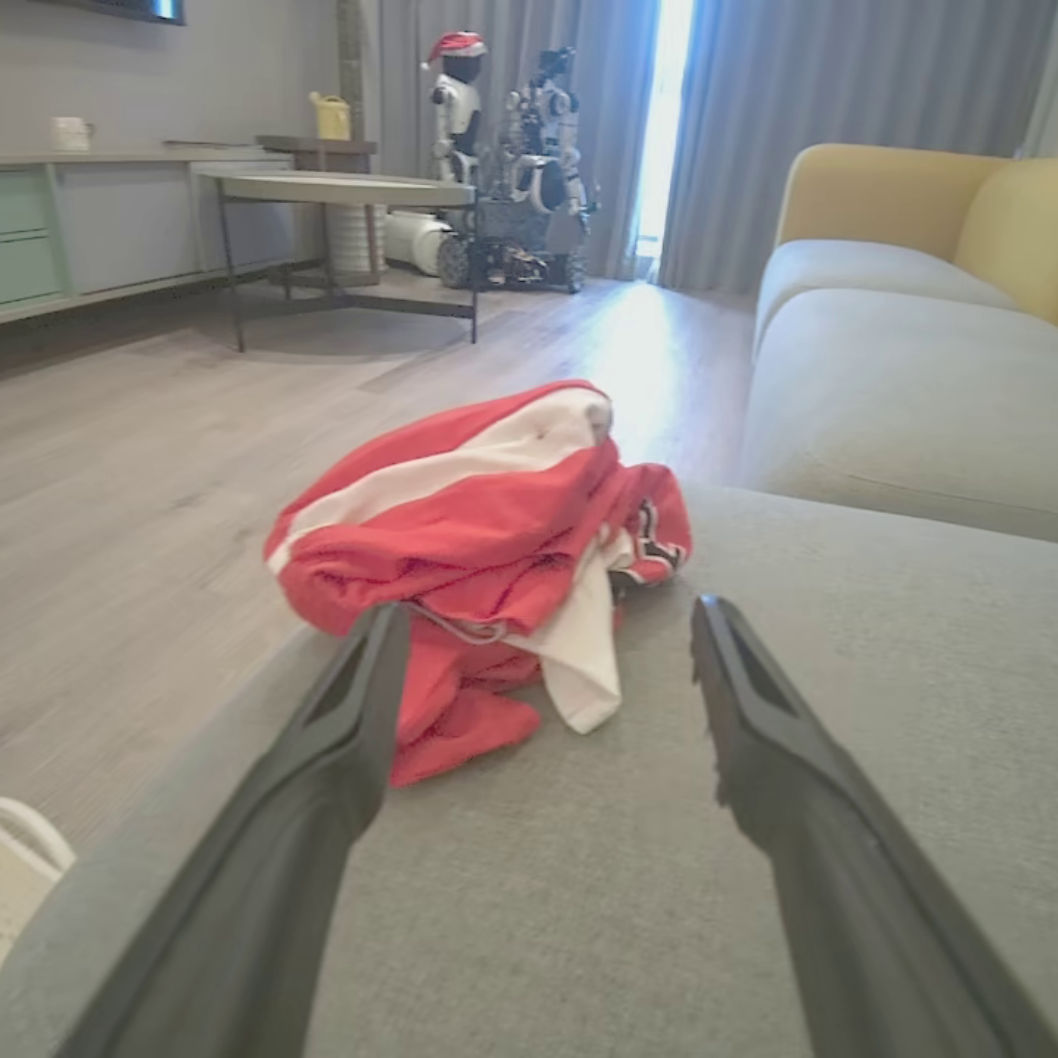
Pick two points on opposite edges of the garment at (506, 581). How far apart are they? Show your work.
Real span: about 15.6 cm
Endpoints: (415, 424), (591, 729)
Span in the image = sqrt((591 - 415)^2 + (729 - 424)^2) = 352 px
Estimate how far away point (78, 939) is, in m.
0.233
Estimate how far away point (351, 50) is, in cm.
305.8
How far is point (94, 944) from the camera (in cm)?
22.9
